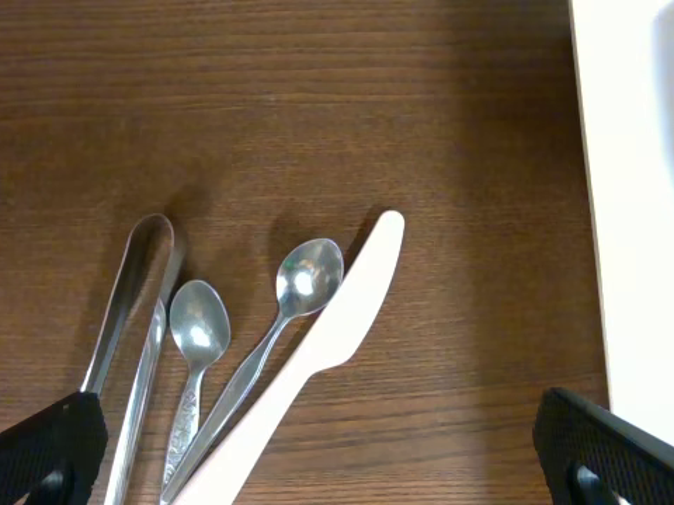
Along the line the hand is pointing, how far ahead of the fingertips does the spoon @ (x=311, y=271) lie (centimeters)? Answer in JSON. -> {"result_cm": 10.3}
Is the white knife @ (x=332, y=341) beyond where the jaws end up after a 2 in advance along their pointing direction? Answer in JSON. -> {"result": true}
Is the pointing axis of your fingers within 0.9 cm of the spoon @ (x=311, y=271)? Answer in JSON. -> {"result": false}
